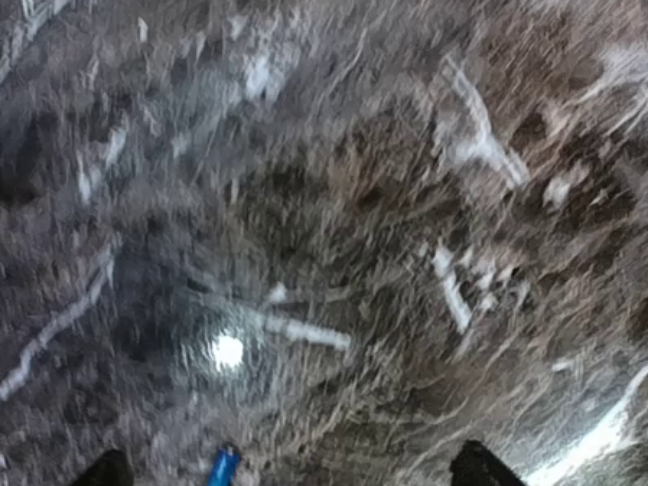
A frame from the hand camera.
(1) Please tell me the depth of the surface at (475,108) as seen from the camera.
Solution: 23.0 cm
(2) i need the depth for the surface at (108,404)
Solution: 24.5 cm
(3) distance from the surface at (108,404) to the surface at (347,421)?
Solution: 12.9 cm
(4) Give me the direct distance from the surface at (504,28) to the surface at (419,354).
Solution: 16.9 cm
